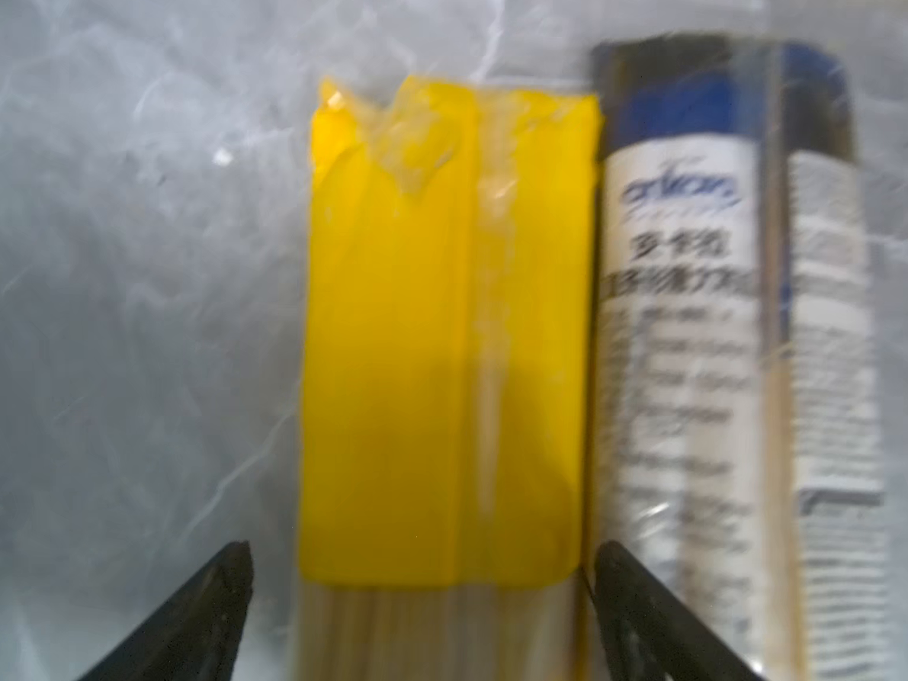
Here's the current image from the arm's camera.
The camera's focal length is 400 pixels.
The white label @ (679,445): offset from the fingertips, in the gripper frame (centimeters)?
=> right by 6.4, up by 2.1 and forward by 1.5
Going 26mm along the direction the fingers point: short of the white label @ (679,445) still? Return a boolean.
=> false
